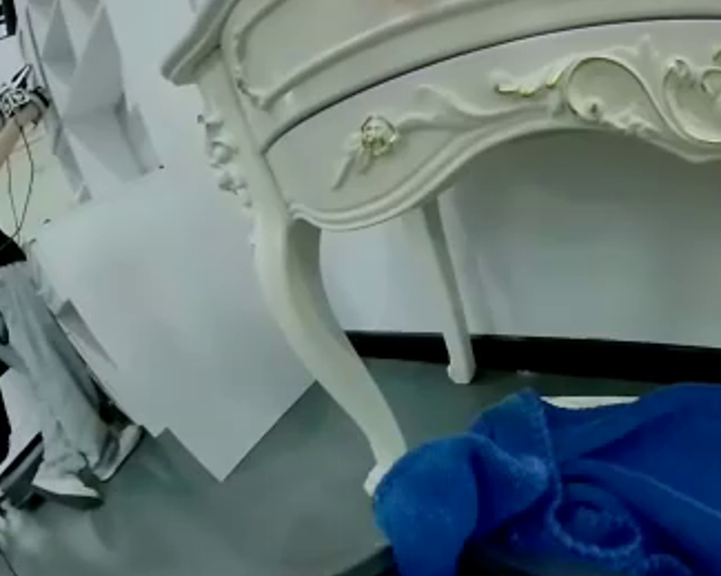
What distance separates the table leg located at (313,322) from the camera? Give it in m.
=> Somewhere near 0.426 meters.
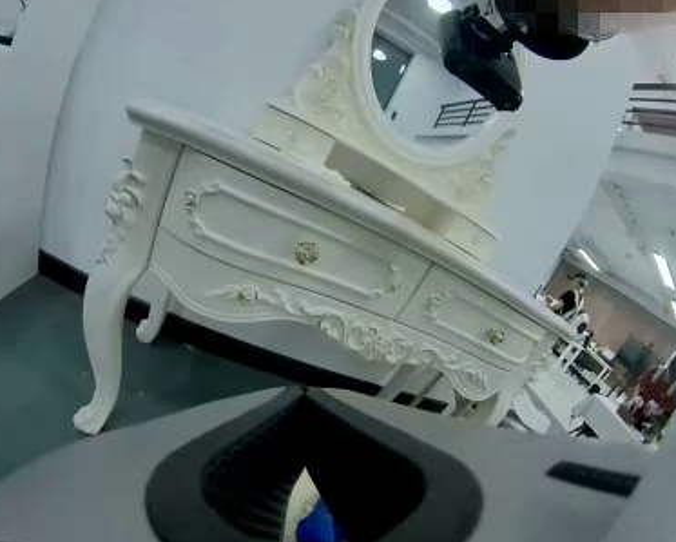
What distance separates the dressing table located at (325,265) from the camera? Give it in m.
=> Somewhere near 0.384 meters.
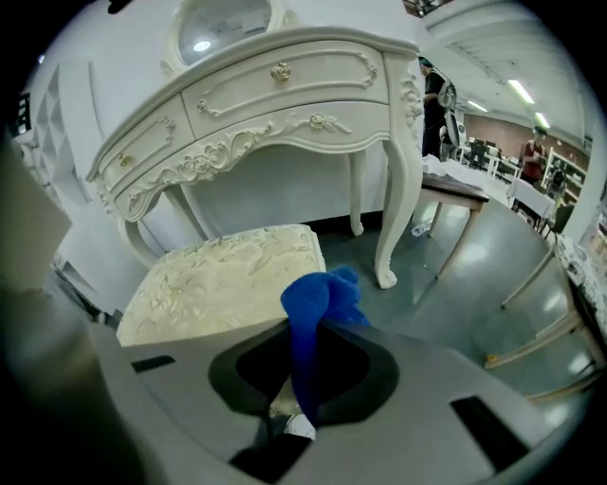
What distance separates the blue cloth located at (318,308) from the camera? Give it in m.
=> Somewhere near 0.095 meters.
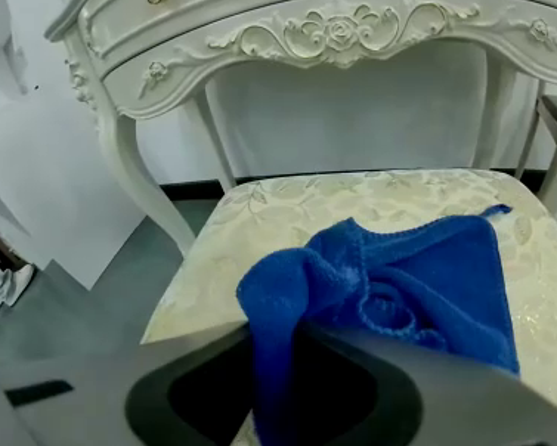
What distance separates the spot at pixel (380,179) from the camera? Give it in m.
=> Somewhere near 0.195 meters.
